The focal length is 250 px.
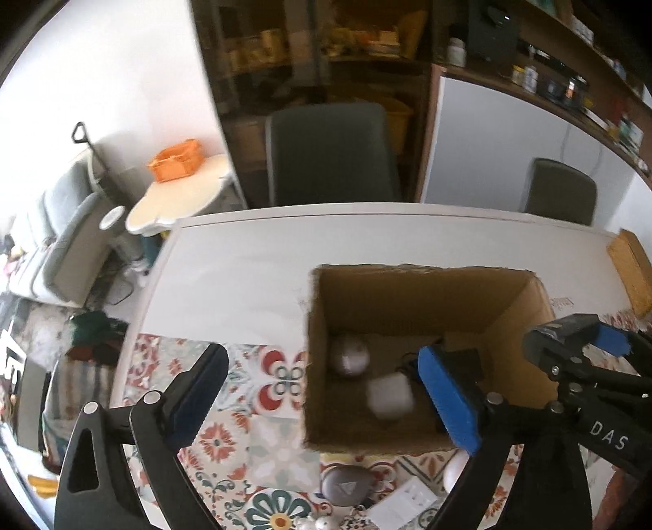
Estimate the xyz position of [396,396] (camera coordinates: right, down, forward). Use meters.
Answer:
(0.084, 0.137, 0.258)

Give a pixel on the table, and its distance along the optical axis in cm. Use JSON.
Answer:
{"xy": [244, 261], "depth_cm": 43.3}

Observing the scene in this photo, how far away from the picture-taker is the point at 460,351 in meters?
0.270

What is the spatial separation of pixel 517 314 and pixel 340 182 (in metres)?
0.647

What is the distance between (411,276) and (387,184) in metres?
0.626

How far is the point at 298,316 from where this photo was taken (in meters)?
0.363

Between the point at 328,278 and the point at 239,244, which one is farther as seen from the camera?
the point at 239,244

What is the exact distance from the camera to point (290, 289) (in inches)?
15.38

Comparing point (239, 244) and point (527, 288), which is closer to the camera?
point (527, 288)

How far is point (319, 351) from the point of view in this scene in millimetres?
227

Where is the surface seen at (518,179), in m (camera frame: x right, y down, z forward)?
(0.857, -0.429, 0.788)

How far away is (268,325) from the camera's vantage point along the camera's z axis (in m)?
0.357

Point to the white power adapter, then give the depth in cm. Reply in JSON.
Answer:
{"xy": [389, 397], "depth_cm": 26.0}

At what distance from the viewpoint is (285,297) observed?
38.3cm

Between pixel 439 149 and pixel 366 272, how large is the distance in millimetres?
839

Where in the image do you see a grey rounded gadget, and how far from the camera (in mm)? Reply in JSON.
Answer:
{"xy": [350, 358], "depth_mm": 281}

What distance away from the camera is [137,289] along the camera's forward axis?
1366mm

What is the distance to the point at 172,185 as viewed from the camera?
1.126 m

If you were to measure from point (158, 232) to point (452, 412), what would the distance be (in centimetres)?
130.9

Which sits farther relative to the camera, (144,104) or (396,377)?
(144,104)
